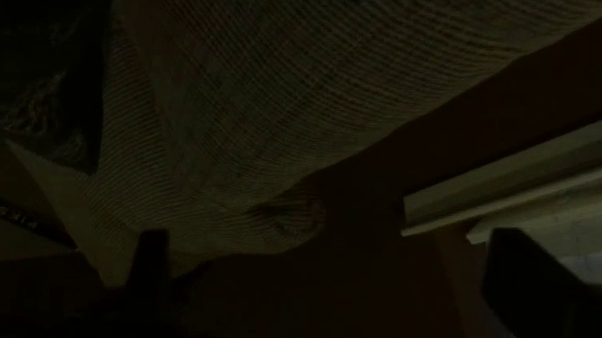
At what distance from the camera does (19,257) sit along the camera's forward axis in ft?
3.529

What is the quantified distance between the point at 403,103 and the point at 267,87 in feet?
0.286

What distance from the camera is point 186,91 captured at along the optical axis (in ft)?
1.457

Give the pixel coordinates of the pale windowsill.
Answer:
[546,169]

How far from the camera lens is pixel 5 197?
3.157 feet

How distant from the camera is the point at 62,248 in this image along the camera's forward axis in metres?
1.126

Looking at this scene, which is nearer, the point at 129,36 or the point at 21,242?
the point at 129,36

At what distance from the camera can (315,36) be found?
34.4 cm

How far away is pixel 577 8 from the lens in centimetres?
28.4

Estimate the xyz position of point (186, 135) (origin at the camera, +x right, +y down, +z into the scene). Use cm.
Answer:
(-9.4, -2.8, 47.6)

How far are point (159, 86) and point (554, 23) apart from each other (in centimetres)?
28.6

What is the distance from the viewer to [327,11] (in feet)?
1.077

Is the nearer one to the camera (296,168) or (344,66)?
(344,66)

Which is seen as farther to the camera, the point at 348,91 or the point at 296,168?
the point at 296,168

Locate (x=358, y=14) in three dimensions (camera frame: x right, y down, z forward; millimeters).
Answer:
(30, -82, 322)

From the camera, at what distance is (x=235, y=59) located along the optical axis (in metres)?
0.391

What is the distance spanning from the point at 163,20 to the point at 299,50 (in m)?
0.113
